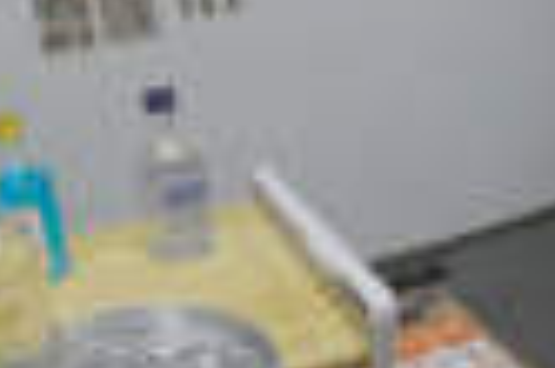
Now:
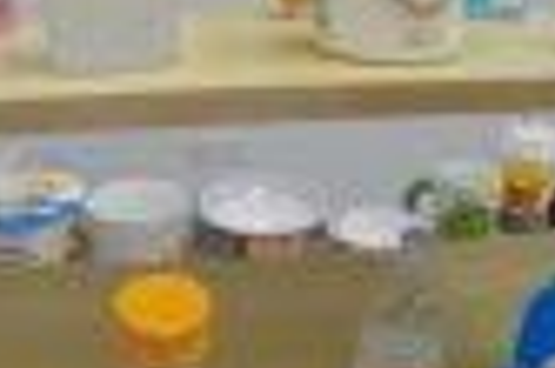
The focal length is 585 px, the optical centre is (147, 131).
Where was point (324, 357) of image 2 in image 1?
out of view
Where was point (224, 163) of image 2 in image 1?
hidden
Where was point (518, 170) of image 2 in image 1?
hidden
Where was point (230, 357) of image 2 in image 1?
out of view
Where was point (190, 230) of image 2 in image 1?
out of view
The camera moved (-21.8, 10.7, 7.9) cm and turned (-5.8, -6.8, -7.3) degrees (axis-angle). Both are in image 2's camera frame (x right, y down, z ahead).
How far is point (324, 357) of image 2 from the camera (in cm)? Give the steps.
In image 1: out of view, so can't triangulate
Estimated depth ≈ 28.4 cm
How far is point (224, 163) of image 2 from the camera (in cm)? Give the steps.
In image 1: hidden, so can't triangulate
Estimated depth ≈ 210.7 cm
